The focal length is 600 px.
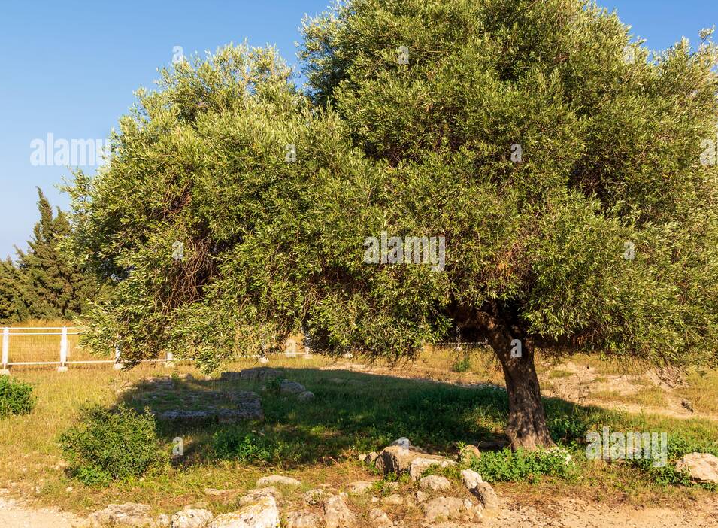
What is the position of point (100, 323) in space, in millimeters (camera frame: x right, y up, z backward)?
(-5125, -1187, -12277)

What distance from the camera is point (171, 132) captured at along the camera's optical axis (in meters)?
11.9

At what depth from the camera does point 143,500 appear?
12101 mm

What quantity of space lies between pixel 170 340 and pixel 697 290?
1021 centimetres

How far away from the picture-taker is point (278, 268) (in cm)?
1106

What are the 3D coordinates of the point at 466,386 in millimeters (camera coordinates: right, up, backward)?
(4719, -5393, -25698)

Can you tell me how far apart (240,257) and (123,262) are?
2225 millimetres

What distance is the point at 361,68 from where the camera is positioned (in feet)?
41.9

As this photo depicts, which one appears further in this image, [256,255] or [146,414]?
[146,414]

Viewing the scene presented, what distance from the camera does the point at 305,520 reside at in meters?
10.3

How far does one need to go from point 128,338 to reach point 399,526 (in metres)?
6.41

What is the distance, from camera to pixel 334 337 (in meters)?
10.8

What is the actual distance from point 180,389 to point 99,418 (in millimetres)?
11611

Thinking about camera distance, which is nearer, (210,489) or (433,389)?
(210,489)

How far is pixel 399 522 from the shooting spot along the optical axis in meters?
10.5

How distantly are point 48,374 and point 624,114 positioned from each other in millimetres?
26286

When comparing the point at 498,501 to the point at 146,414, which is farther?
the point at 146,414

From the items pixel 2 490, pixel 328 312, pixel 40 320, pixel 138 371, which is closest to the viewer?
pixel 328 312

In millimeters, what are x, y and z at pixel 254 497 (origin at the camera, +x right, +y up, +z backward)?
(-1980, -4452, -11392)

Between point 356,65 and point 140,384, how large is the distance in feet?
61.2

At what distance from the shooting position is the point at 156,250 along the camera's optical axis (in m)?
11.3

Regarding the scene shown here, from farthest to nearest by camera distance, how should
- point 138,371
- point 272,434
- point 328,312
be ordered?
point 138,371 → point 272,434 → point 328,312

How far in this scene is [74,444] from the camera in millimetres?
13672
